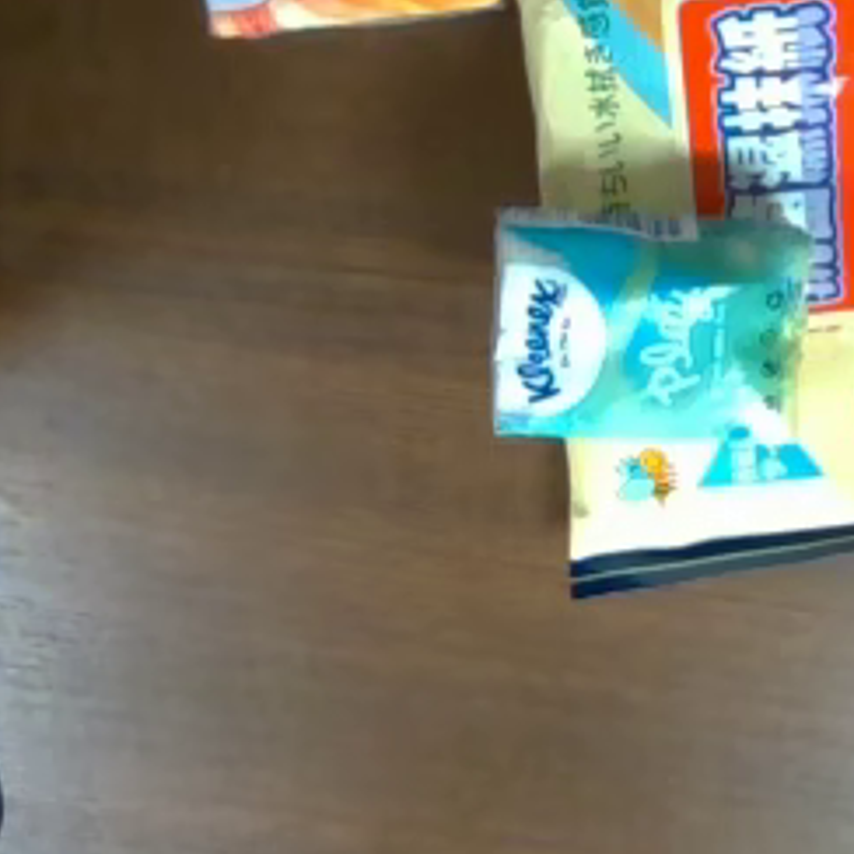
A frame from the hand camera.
[INFO] the small teal-green plastic packet size along longest axis: 7.2 centimetres
[INFO] grip width for the small teal-green plastic packet: 5.1 centimetres
